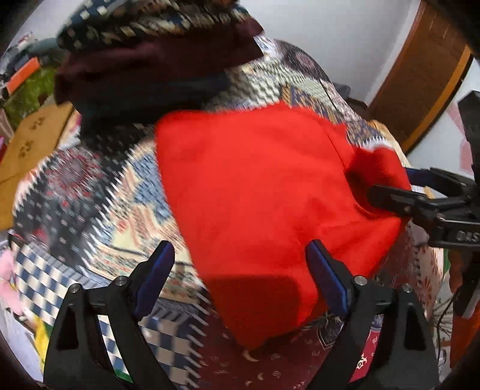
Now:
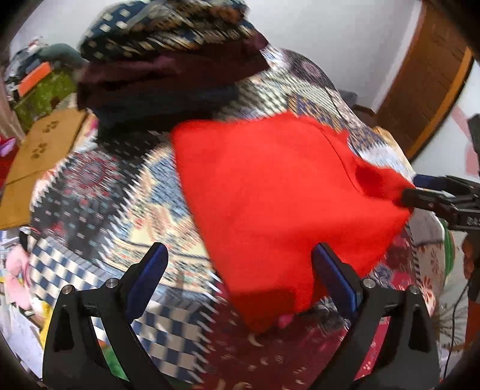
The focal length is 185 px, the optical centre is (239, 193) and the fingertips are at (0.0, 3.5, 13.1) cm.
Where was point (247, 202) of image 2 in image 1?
[236, 201]
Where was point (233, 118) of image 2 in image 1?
[223, 109]
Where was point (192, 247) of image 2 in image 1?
[178, 253]
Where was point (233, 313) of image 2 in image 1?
[225, 326]
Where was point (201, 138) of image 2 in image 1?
[188, 130]
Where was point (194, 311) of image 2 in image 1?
[183, 323]
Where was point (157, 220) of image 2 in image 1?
[141, 222]
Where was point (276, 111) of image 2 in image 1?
[268, 102]
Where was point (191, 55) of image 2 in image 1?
[178, 41]
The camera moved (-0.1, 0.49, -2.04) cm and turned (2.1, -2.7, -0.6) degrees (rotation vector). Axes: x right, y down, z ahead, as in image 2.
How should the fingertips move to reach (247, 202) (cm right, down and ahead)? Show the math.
Match in image 1: (236, 201)
Lens distortion: small
Without the rotation = (236, 201) rotated by (-2.1, 2.7, 0.6) degrees = (245, 208)
Parallax in y = 208 - 202 = 6 px, too small to triangulate
Depth by eye: about 15.8 cm
Right of the camera = (x - centre x) * depth / focal length = (247 - 239) * 15.8 / 185 = 0.7 cm
Down from the camera = (y - centre y) * depth / focal length = (202 - 193) * 15.8 / 185 = 0.8 cm
From the fingertips = (right, down, depth) - fingertips = (0.7, 0.8, 15.8) - (0.0, 3.5, 13.1) = (0.7, -2.7, 2.7) cm
Would the fingertips close on that exact spot? no
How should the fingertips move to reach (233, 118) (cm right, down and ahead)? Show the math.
Match in image 1: (223, 109)
Lens distortion: small
Without the rotation = (223, 109) rotated by (-2.1, 2.7, 0.6) degrees = (233, 117)
Parallax in y = 117 - 118 = -1 px, too small to triangulate
Depth by eye: about 27.9 cm
Right of the camera: about -1.0 cm
Down from the camera: about -12.0 cm
From the fingertips = (right, down, depth) - fingertips = (-1.0, -12.0, 27.9) - (0.0, 3.5, 13.1) = (-1.0, -15.5, 14.8) cm
Would the fingertips close on that exact spot? no
